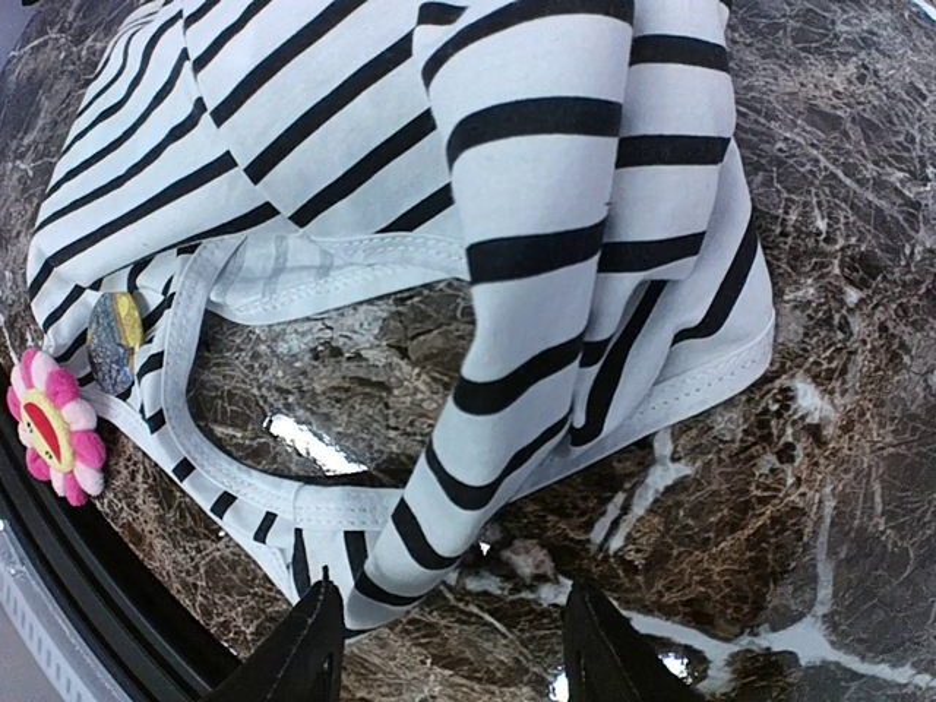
**If the end effector should aim straight at the garment at (278, 160), what in-plane move is needed? Round it.**
2 inches to the left and 3 inches up

**Looking at this photo, what's the depth of the garment at (278, 160)? Round it.**
5 inches

